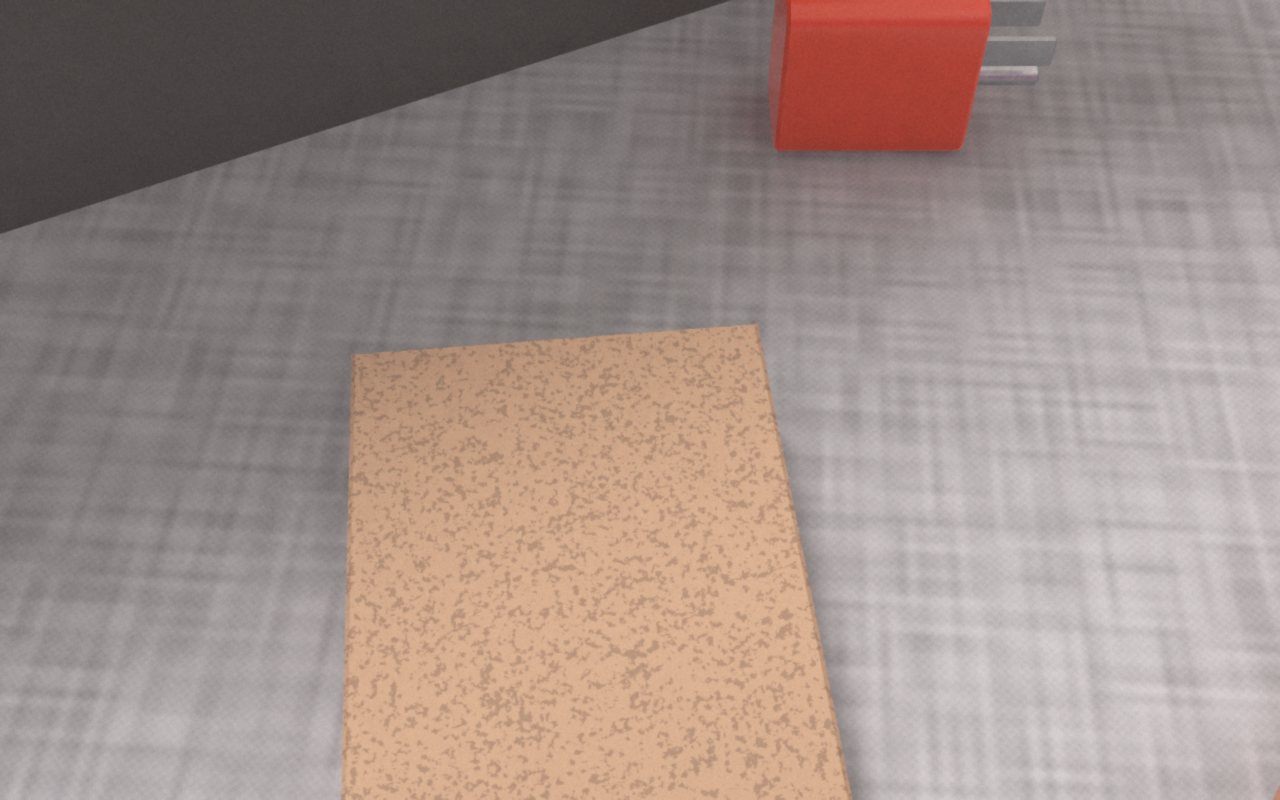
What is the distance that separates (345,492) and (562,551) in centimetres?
5.5

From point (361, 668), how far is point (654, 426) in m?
0.061

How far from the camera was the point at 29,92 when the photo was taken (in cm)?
28.2

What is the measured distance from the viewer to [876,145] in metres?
0.313

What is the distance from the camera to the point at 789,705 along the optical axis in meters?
0.210

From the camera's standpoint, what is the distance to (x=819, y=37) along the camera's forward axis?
0.955 ft

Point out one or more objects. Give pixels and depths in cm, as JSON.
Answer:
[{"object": "plug", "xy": [893, 70], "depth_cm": 29.7}]

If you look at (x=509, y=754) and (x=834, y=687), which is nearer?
(x=509, y=754)

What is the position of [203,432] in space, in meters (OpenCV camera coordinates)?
(-0.079, 0.006, 0.271)

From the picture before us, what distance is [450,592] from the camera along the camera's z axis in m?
0.222

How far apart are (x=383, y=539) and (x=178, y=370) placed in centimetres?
7.6

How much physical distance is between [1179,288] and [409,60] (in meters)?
0.165

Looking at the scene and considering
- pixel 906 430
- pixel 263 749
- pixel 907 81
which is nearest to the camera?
pixel 263 749

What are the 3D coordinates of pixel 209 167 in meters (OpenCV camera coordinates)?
(-0.091, -0.049, 0.314)

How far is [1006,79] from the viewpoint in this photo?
1.024 feet

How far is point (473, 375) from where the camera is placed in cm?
24.7

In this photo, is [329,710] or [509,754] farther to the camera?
[329,710]

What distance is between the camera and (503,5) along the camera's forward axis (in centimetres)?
32.0
